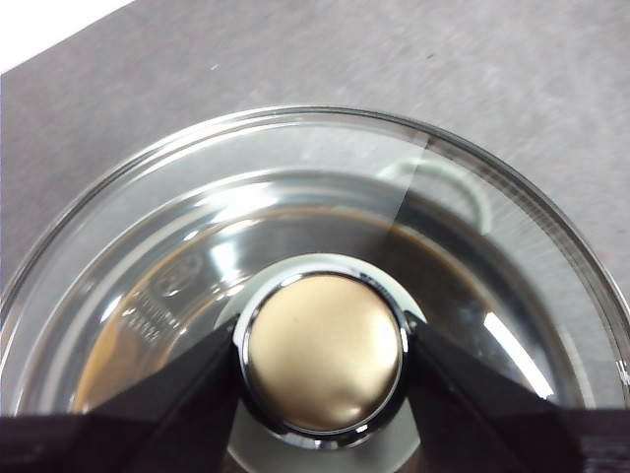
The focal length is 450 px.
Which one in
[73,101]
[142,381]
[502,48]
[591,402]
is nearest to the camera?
[142,381]

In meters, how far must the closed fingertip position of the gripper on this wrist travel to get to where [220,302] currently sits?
0.074

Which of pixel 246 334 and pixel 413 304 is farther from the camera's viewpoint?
pixel 413 304

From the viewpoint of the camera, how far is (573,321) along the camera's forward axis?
19.6 centimetres

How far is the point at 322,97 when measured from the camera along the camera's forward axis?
451mm

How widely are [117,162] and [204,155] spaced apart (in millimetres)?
248

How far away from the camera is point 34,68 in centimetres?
45.0

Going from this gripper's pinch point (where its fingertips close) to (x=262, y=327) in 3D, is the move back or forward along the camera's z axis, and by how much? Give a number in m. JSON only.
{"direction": "back", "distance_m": 0.026}

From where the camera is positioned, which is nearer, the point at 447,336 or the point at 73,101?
the point at 447,336

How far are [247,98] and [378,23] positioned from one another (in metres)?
0.181

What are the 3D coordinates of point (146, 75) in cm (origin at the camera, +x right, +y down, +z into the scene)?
(-17.7, -16.2, 45.1)

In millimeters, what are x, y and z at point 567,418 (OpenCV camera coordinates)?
(31, 23, 57)

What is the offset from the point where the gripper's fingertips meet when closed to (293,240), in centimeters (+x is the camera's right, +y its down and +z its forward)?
(-1.2, -2.5, 6.5)

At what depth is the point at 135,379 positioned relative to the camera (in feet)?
0.588

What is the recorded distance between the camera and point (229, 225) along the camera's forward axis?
196mm

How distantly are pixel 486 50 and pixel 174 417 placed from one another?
1.691ft

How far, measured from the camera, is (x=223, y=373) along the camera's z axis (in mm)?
103

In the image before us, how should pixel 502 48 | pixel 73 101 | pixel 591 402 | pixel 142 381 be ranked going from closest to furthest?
pixel 142 381 < pixel 591 402 < pixel 73 101 < pixel 502 48

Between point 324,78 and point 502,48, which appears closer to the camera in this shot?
point 324,78

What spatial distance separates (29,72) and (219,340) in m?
0.470

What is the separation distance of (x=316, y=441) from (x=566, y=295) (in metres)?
0.136

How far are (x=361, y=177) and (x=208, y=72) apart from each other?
0.321 metres

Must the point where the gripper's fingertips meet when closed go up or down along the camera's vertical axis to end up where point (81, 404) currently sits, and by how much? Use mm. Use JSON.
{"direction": "down", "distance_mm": 36}

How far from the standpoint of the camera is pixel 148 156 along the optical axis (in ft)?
0.612

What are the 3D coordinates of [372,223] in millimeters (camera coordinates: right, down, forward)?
(22, -6, 198)

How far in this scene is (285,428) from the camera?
10.0 centimetres

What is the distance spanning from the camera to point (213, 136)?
196mm
